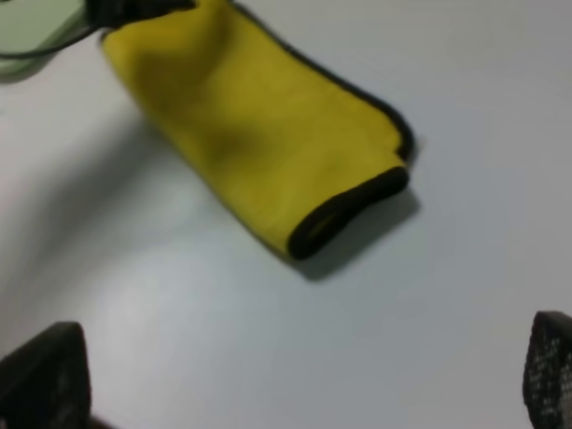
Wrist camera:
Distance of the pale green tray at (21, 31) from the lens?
approximately 567 mm
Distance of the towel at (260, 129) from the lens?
approximately 464 mm
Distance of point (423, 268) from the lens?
approximately 416 mm
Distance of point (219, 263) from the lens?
approximately 422 mm
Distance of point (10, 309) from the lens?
approximately 408 mm
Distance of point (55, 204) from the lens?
approximately 457 mm
